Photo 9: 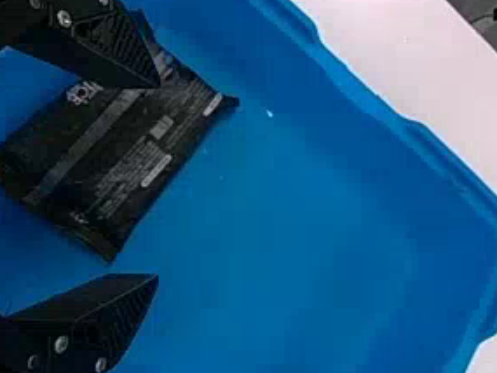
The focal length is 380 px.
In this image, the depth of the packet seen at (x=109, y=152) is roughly 0.225 meters.
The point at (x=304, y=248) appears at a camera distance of 0.275 meters.
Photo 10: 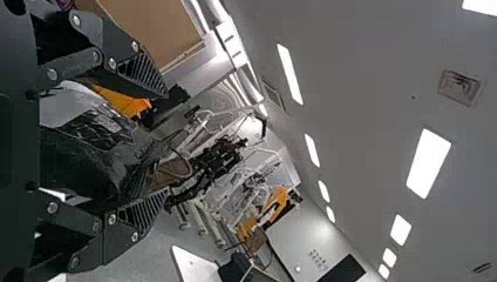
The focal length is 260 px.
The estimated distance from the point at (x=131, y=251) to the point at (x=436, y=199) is 3.378 meters.
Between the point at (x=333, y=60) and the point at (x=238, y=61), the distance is 2.672 meters.
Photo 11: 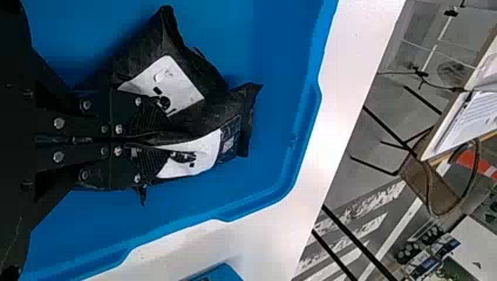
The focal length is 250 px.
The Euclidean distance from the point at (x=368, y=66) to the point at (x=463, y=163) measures 4.729 meters.
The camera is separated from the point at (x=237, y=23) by 0.208 meters.
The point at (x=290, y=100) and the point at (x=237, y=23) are 0.077 meters apart.
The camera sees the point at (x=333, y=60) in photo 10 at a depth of 3.054 meters.
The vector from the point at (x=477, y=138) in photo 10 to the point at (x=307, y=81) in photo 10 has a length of 2.363 meters.
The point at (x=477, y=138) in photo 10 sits 2.034 meters from the camera.
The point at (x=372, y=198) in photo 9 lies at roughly 0.290 meters from the camera.
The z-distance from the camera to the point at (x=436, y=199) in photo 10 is 3.067 meters.
